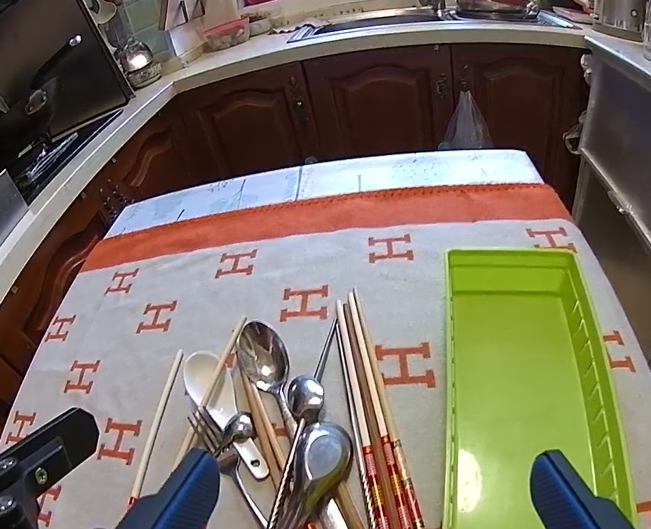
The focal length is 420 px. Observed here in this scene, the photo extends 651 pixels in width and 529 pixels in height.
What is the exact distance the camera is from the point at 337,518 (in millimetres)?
240

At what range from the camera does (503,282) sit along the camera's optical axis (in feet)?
1.158

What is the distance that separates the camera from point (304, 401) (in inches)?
12.19

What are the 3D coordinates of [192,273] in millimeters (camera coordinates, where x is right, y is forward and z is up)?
(-159, 483, -7)

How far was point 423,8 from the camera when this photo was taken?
1.218 meters

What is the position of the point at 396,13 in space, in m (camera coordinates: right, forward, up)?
(0.208, 1.230, 0.871)

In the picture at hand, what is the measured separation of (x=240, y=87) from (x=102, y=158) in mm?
436

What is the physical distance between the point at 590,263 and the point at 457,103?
2.501 ft

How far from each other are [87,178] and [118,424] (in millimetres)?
524

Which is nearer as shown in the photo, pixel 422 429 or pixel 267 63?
pixel 422 429

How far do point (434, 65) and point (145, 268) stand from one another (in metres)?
0.823

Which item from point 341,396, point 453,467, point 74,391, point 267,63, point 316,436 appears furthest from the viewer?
point 267,63

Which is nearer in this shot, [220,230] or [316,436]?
[316,436]

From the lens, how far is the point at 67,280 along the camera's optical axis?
63.8cm

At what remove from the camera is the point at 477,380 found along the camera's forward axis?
297mm

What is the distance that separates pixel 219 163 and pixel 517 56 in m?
0.854

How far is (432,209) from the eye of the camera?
18.69 inches

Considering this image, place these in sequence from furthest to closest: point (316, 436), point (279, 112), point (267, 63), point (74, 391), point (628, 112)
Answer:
point (279, 112) → point (267, 63) → point (628, 112) → point (74, 391) → point (316, 436)

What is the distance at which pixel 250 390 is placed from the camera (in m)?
0.332

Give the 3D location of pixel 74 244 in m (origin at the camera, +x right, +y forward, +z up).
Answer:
(-0.456, 0.662, 0.055)

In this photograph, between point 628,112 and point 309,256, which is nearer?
point 309,256

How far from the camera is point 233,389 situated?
0.336 meters

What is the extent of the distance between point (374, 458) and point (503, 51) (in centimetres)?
100.6
